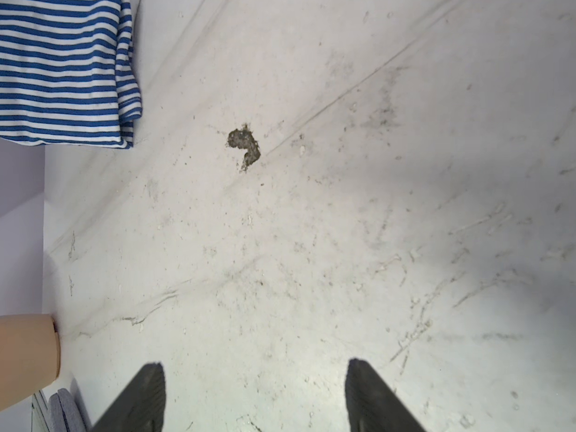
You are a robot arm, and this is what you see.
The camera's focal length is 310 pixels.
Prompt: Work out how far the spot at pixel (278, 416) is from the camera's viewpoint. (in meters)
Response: 0.185 m.

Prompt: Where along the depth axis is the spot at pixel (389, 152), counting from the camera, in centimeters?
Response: Maybe 14.0 cm.

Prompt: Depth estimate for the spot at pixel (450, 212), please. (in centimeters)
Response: I'd estimate 12.8 cm.

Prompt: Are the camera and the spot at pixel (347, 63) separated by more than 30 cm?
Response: Nope.

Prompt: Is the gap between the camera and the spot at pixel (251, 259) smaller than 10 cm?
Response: Nope.

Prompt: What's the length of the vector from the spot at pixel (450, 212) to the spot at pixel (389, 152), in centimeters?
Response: Estimated: 3.2 cm.

